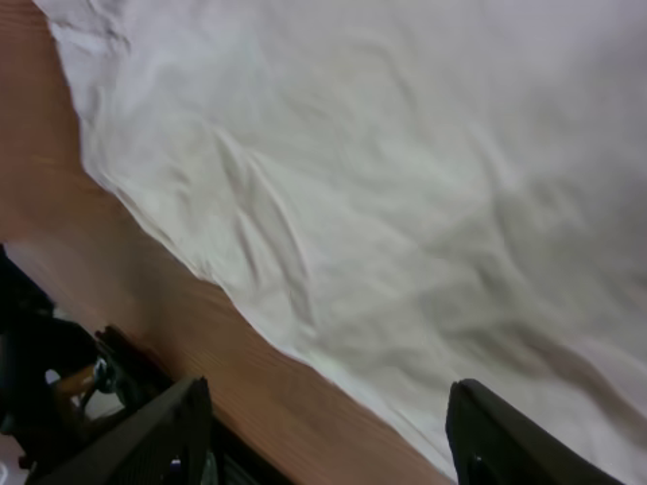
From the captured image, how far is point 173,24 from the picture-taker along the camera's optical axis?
0.27m

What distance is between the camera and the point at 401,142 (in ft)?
0.65

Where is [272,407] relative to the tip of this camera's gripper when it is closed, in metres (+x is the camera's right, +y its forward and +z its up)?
(-0.042, 0.259, -0.099)

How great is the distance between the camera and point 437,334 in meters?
0.22

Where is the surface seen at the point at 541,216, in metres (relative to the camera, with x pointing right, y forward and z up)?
(0.085, 0.170, 0.010)

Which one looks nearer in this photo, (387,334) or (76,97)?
(387,334)

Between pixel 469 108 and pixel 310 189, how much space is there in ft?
0.33

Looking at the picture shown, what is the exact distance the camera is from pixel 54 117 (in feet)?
1.45

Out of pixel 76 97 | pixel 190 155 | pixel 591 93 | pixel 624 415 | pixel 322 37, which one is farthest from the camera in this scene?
pixel 76 97

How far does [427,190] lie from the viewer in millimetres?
198

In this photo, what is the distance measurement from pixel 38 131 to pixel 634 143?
0.55 metres

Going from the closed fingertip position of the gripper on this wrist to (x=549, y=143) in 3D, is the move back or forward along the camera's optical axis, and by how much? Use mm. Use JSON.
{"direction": "forward", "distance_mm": 65}

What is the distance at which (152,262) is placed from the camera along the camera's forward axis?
405 millimetres

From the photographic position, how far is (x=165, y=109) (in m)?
0.31

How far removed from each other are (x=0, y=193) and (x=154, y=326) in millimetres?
422

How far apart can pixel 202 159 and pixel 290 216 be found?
8.5cm

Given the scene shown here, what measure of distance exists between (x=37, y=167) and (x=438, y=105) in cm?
52.3

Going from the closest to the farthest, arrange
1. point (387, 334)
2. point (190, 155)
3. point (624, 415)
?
point (624, 415)
point (387, 334)
point (190, 155)

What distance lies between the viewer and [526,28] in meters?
0.15

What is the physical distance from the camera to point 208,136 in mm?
289

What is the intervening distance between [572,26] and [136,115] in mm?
300

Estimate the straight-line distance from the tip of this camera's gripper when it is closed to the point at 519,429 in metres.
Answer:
0.04

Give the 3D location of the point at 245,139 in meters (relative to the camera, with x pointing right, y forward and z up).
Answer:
(-0.047, 0.267, 0.063)

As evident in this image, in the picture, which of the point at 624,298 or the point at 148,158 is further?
the point at 148,158

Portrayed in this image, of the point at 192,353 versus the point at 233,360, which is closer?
the point at 233,360

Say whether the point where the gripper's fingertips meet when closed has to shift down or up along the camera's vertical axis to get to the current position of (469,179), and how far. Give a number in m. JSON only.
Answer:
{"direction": "up", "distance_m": 0.061}

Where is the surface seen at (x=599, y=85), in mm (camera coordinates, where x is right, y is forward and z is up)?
(92, 144, 52)
